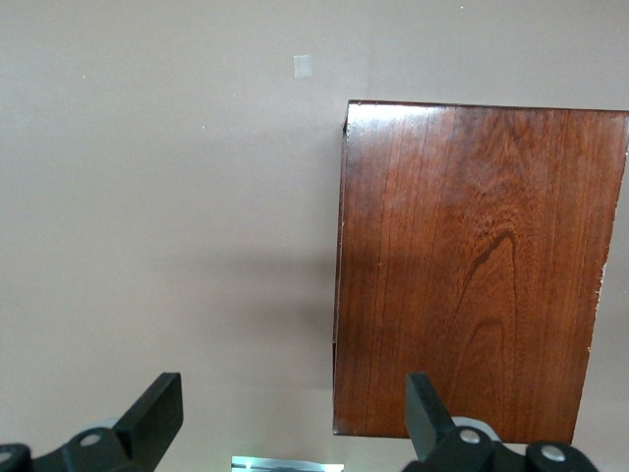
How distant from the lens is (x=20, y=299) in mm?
608

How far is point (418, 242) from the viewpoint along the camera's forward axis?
363 millimetres

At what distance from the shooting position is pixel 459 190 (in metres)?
0.354

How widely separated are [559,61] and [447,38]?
15.9 cm

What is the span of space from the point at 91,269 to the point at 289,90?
0.412 m

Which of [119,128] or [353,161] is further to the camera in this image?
[119,128]

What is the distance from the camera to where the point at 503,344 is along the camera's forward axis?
38.1 cm

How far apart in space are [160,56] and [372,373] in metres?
0.505

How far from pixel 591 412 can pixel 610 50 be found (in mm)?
554

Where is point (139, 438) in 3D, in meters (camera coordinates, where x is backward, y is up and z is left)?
(-0.117, -0.061, 0.055)

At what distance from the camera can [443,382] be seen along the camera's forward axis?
0.390m

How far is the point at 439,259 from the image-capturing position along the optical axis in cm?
36.6

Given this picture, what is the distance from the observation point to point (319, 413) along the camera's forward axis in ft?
2.076

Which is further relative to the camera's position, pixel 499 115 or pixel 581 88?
pixel 581 88

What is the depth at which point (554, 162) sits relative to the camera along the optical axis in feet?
1.139

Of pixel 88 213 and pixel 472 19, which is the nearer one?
pixel 472 19

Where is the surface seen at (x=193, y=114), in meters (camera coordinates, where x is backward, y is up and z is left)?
(-0.548, 0.182, 0.180)

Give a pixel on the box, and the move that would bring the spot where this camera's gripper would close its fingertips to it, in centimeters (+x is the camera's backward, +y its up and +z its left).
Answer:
(472, 265), offset (-20.3, 3.7, -16.0)
